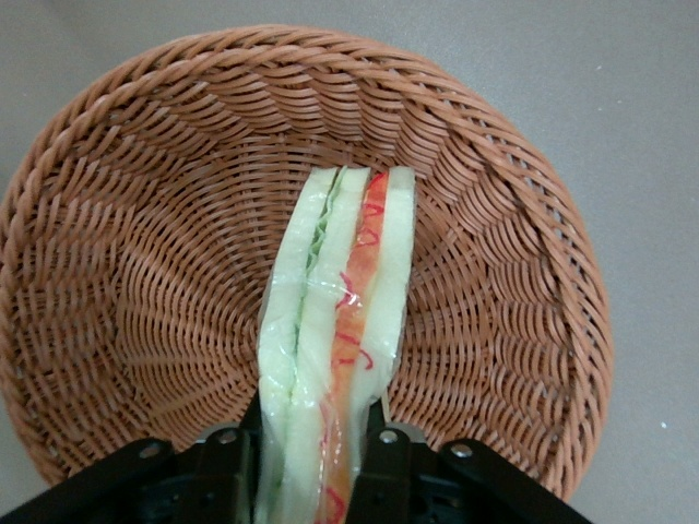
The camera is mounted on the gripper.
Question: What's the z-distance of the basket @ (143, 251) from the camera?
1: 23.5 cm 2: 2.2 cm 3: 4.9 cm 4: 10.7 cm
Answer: 1

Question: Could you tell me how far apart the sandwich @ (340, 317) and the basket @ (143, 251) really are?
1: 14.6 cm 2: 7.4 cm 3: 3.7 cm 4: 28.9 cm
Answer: 1

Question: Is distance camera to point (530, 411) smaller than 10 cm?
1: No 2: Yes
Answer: 1

